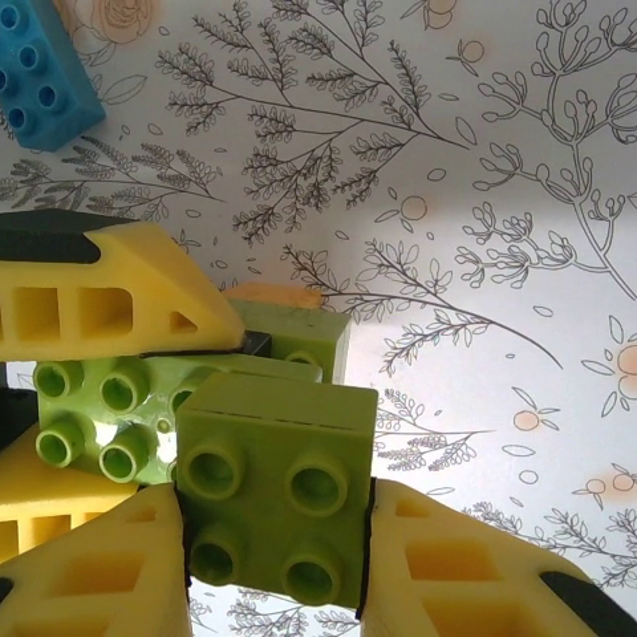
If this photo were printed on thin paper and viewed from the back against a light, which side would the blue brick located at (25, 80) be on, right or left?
right
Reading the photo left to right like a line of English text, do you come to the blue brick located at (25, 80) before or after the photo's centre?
before
